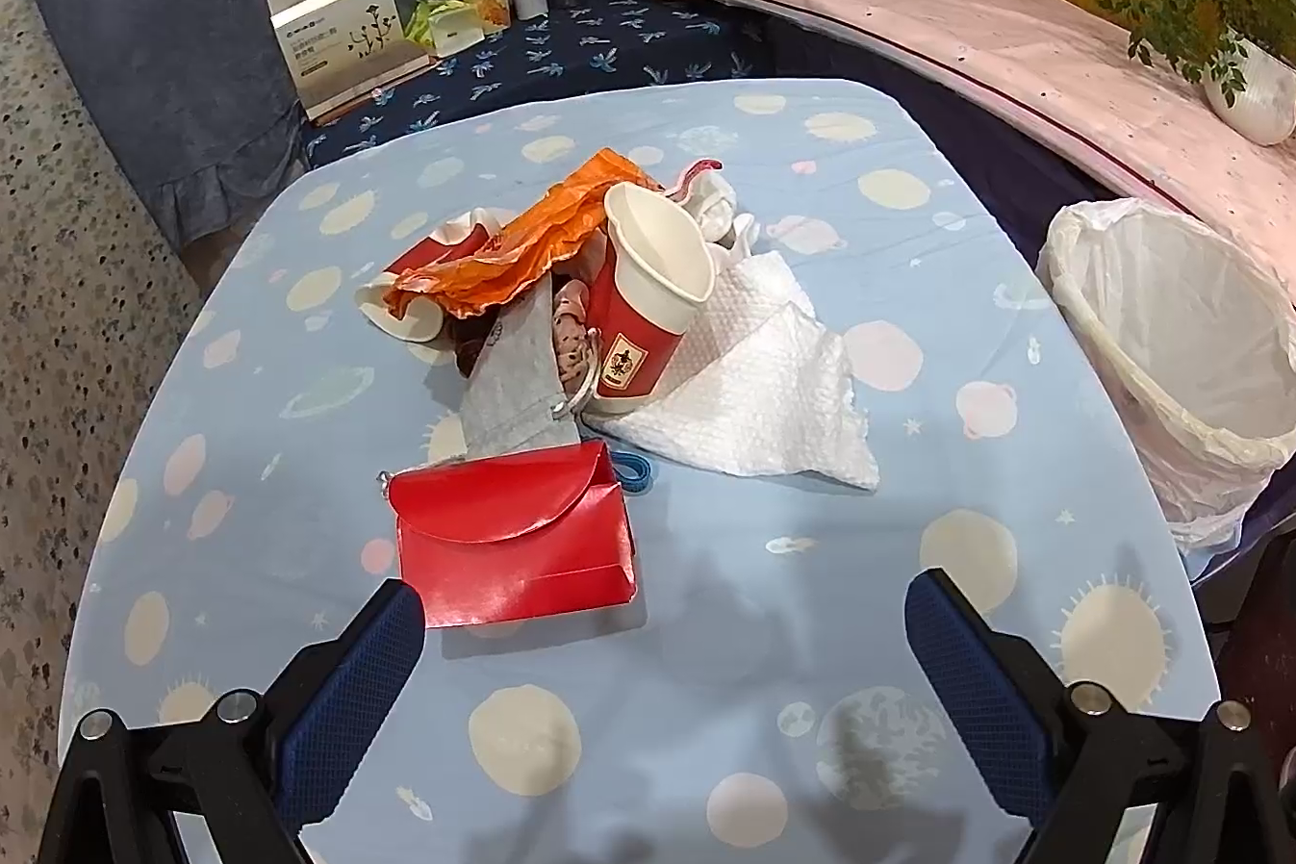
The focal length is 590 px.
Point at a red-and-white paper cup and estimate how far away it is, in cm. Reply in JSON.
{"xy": [655, 281], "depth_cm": 21.4}
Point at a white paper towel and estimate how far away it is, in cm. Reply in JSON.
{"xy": [756, 393], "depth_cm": 26.9}
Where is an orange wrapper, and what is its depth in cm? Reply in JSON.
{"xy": [553, 229], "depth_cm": 25.6}
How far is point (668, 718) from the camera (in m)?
0.20
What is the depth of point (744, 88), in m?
0.52
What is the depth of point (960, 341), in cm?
30.1
